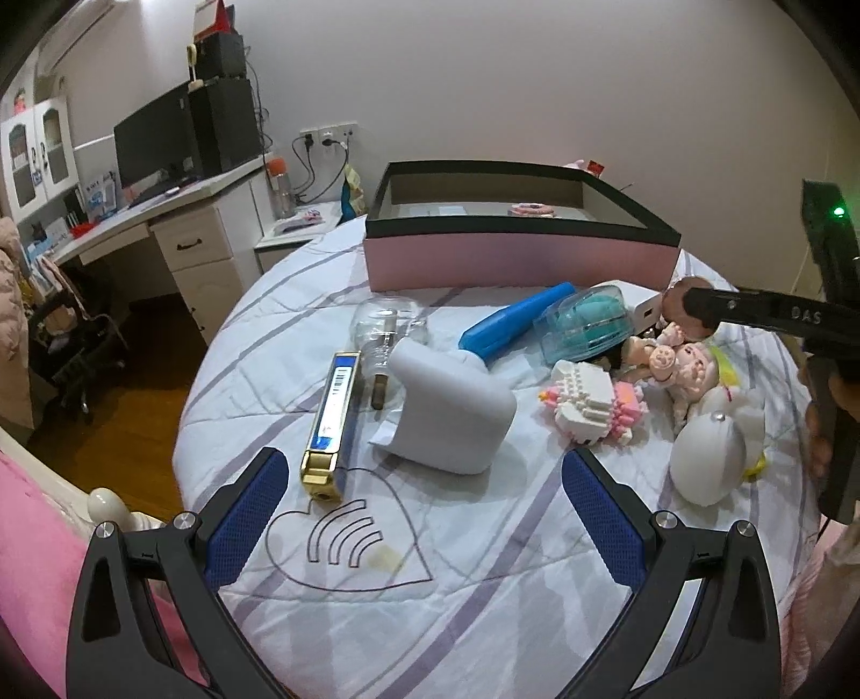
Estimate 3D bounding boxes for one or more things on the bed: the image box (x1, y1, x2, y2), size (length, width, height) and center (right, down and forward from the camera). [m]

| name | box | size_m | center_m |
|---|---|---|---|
| white curved plastic object | [371, 338, 517, 475] | [0.058, 0.031, 0.048] | [0.004, 0.028, 0.135] |
| white and pink block toy | [539, 360, 648, 445] | [0.057, 0.036, 0.022] | [0.083, 0.030, 0.150] |

